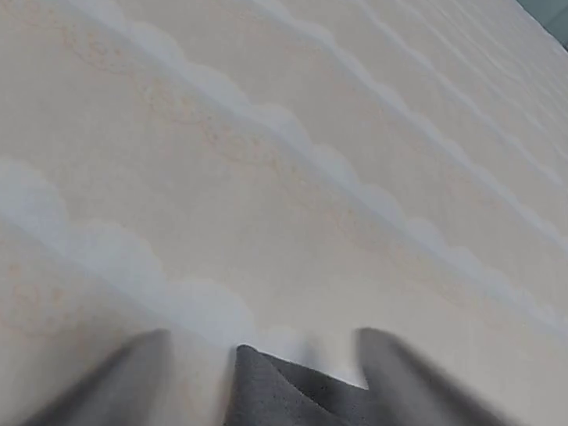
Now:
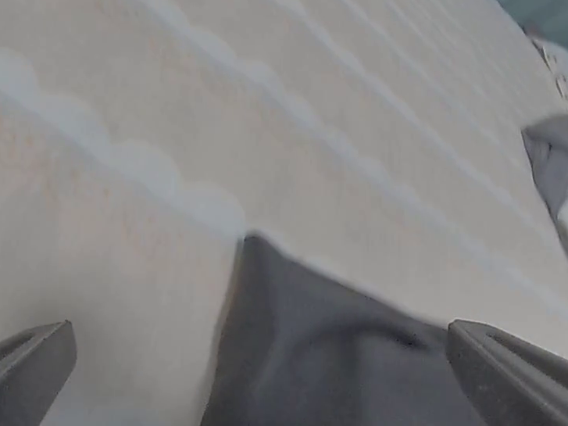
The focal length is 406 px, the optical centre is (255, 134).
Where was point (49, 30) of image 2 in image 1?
[1, 76]
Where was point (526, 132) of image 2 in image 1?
out of view
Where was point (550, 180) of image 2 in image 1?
out of view
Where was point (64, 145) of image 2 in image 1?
[2, 231]
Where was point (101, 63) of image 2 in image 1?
[63, 117]
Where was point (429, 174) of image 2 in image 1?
[488, 230]
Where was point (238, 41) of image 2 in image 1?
[250, 80]
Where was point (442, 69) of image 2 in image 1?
[493, 100]
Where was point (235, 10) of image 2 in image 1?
[247, 43]
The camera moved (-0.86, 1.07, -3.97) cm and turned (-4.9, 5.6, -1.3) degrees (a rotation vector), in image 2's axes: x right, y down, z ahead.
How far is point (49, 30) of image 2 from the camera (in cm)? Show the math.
Same point in image 1: (1, 76)
Lens distortion: too large to triangulate
Depth ≈ 13.7 cm
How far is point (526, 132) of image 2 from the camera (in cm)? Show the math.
Same point in image 1: out of view, so can't triangulate
Depth ≈ 47.3 cm
